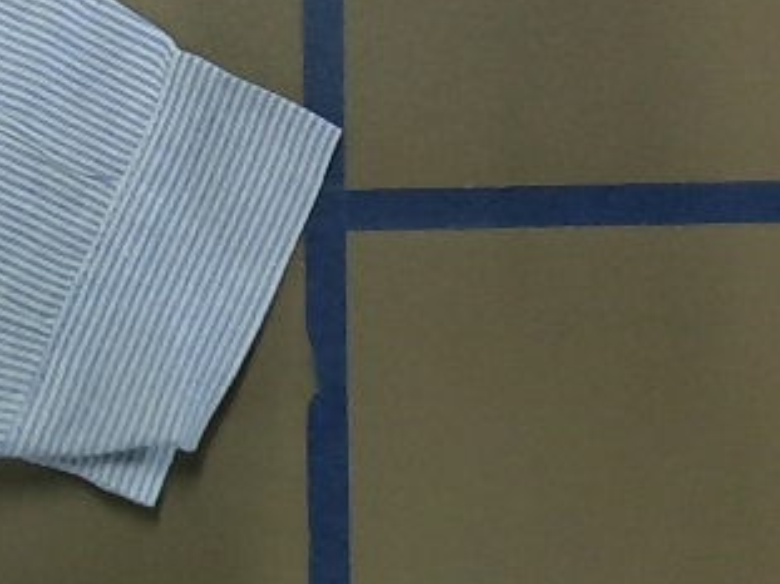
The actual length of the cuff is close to 10.1 cm.
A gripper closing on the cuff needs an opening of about 4.4 cm.
